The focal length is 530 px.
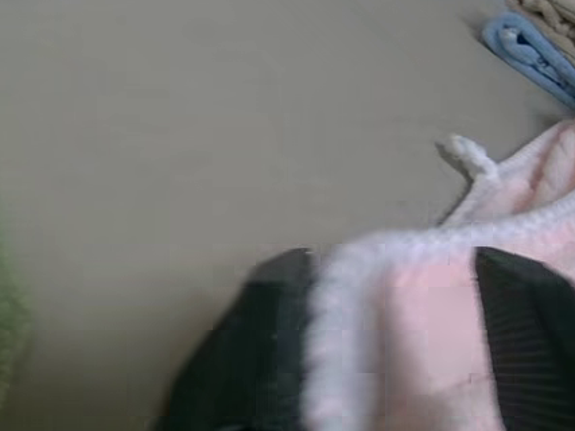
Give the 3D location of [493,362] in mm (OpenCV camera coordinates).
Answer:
(35, 25, 87)

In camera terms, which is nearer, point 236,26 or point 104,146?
point 104,146

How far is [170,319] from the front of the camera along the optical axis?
0.431 ft

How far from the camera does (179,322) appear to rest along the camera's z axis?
13.2 cm

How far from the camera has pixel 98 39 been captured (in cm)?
21.0

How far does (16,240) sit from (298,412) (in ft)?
0.287

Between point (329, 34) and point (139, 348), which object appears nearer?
point (139, 348)

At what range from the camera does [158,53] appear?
222 mm

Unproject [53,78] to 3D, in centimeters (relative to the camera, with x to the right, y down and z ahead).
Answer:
(-7.6, -4.4, 18.0)

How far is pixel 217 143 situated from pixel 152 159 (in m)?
0.029

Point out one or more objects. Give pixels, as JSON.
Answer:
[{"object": "white edging", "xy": [338, 344]}]

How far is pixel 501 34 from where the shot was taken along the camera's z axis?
534mm

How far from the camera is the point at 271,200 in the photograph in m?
0.183

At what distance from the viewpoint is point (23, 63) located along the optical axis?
7.05 inches

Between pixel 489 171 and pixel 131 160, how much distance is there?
182mm

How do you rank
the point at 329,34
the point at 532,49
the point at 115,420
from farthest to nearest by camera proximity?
the point at 532,49
the point at 329,34
the point at 115,420

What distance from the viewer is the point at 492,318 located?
3.56 inches

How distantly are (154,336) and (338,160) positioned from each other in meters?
0.123
